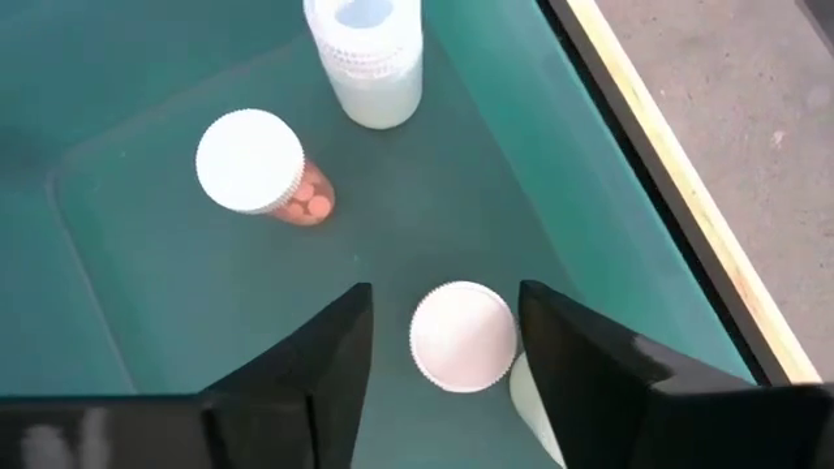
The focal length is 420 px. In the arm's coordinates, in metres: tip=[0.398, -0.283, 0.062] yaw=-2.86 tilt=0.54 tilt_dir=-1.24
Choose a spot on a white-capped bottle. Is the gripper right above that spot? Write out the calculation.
White-capped bottle: at (461, 335)
Spot straight below the gripper: (455, 303)
Gap right in the picture ~ 0.001 m
Gap up in the picture ~ -0.008 m
Picture right, in the arm's axes = (cos(yaw), sin(yaw)) = (cos(-2.86), sin(-2.86)) = (-0.961, -0.278)
Picture up, in the arm's axes = (-sin(yaw), cos(yaw)) = (0.278, -0.961)
Move = gap right * picture right + gap up * picture up = 0.001 * (-0.961, -0.278) + (-0.008) * (0.278, -0.961) = (-0.003, 0.007) m
Target = tip + move = (0.398, -0.283) + (-0.003, 0.007) = (0.395, -0.276) m
Distance to move = sqrt((-0.003)**2 + 0.007**2) = 0.008 m
Lined up (within 0.02 m)? 0.008 < 0.02, so yes
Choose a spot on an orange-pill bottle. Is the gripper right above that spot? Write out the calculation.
Orange-pill bottle: at (261, 166)
Spot straight below the gripper: (455, 303)
Gap right in the picture ~ -0.050 m
Gap up in the picture ~ 0.035 m
Picture right, in the arm's axes = (cos(yaw), sin(yaw)) = (cos(-2.86), sin(-2.86)) = (-0.961, -0.278)
Picture up, in the arm's axes = (-sin(yaw), cos(yaw)) = (0.278, -0.961)
Move = gap right * picture right + gap up * picture up = -0.050 * (-0.961, -0.278) + 0.035 * (0.278, -0.961) = (0.058, -0.020) m
Target = tip + move = (0.398, -0.283) + (0.058, -0.020) = (0.456, -0.303) m
Distance to move = sqrt(0.058**2 + (-0.020)**2) = 0.061 m
Lined up (within 0.02 m)? 0.061 >= 0.02, so no
